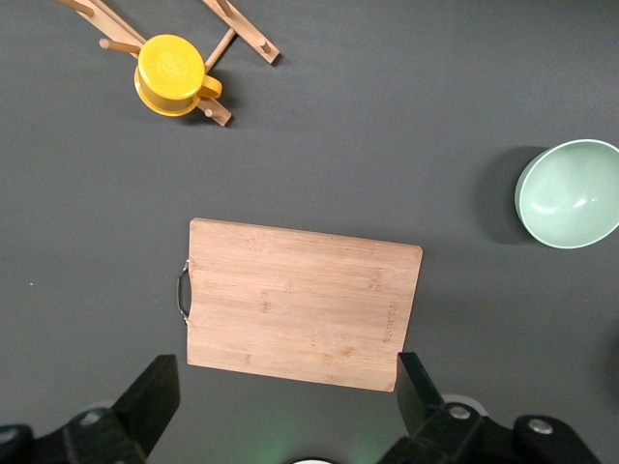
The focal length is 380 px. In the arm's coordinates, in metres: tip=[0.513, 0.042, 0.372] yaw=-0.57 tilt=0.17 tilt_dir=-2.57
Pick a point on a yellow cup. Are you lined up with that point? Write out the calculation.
Yellow cup: pixel (170, 77)
Where the gripper would land: (323, 216)
Error right in the image ≈ -0.153 m
Error up in the image ≈ 0.172 m
Image right, in the arm's axes = (cos(yaw), sin(yaw)) = (cos(-0.57), sin(-0.57)) = (0.842, -0.540)
Image up, in the arm's axes = (-sin(yaw), cos(yaw)) = (0.540, 0.842)
Move = error right × image right + error up × image up = -0.153 × (0.842, -0.540) + 0.172 × (0.540, 0.842) = (-0.036, 0.227) m
Target = tip + move = (0.513, 0.042) + (-0.036, 0.227) = (0.477, 0.269) m
Length of the move = √((-0.036)² + 0.227²) = 0.230 m
Lined up (within 0.02 m)? 0.230 ≥ 0.02, so no
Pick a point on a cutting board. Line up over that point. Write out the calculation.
Cutting board: pixel (310, 306)
Where the gripper would land: (323, 216)
Error right in the image ≈ -0.020 m
Error up in the image ≈ -0.134 m
Image right, in the arm's axes = (cos(yaw), sin(yaw)) = (cos(-0.57), sin(-0.57)) = (0.842, -0.540)
Image up, in the arm's axes = (-sin(yaw), cos(yaw)) = (0.540, 0.842)
Move = error right × image right + error up × image up = -0.020 × (0.842, -0.540) + (-0.134) × (0.540, 0.842) = (-0.089, -0.102) m
Target = tip + move = (0.513, 0.042) + (-0.089, -0.102) = (0.424, -0.060) m
Length of the move = √((-0.089)² + (-0.102)²) = 0.135 m
Lined up to begin with (within 0.02 m)? 0.135 ≥ 0.02, so no
